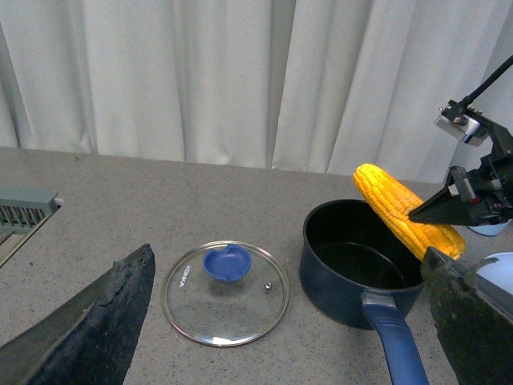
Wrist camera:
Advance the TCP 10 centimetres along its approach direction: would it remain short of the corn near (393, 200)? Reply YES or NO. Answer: YES
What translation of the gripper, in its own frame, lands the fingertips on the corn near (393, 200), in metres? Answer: Go 0.145 metres to the right, 0.117 metres down and 0.231 metres forward.
